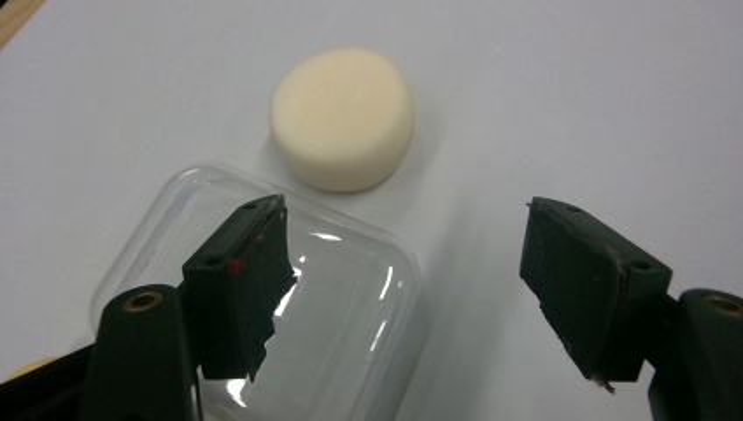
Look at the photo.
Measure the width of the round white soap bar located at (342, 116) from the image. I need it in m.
Approx. 0.064 meters
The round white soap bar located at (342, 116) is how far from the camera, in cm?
Approx. 16.2 centimeters
